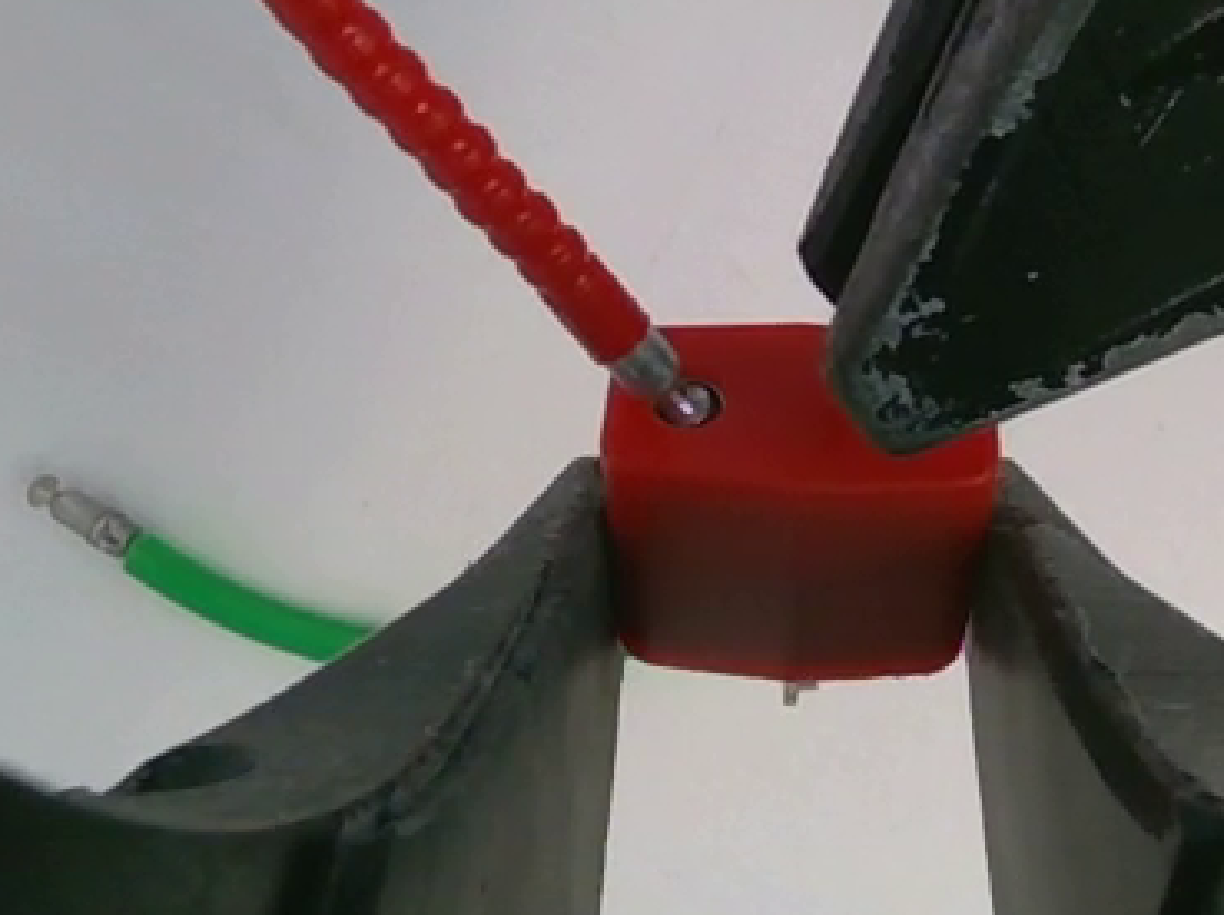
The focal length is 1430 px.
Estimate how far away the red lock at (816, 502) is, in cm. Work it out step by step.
Real span ≈ 3.2 cm
Opposite edges: (608, 502), (993, 502)
Apparent span = 993 − 608 = 385 px
Distance from the camera = focal length × real span / apparent span = 1430 × 3.2 / 385 = 11.9 cm
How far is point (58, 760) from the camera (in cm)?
38.7
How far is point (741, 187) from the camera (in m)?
0.393
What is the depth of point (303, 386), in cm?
39.5
